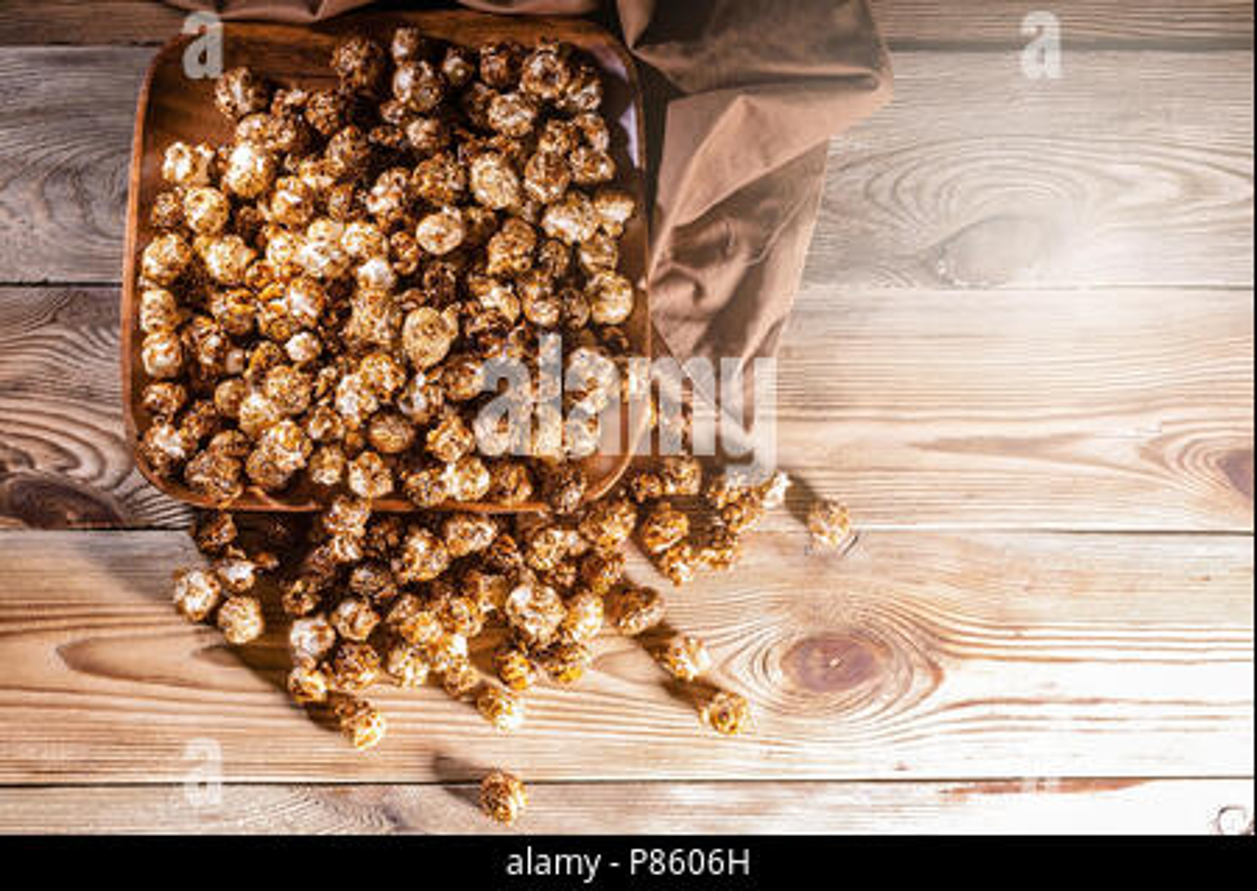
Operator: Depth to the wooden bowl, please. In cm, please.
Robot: 60
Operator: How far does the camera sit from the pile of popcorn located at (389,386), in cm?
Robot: 57
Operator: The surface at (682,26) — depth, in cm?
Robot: 60
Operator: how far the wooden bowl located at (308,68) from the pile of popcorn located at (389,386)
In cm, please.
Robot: 17
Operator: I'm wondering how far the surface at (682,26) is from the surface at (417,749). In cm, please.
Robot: 39
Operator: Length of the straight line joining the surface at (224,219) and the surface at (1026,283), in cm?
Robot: 41
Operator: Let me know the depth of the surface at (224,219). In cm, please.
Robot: 59
